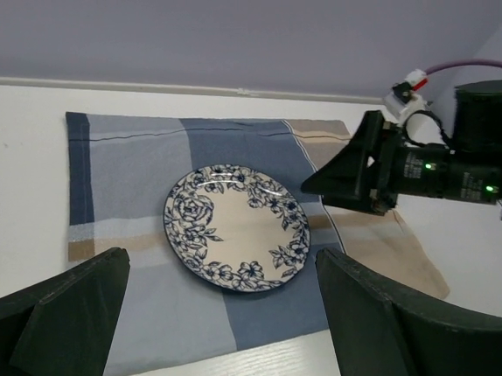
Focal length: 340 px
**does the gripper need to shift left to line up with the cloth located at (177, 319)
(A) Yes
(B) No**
A

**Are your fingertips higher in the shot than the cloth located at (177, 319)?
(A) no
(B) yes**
B

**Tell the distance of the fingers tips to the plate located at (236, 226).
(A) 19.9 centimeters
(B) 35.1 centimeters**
B

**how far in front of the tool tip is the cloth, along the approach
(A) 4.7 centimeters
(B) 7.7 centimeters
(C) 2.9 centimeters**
B

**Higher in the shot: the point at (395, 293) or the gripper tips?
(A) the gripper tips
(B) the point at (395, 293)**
A

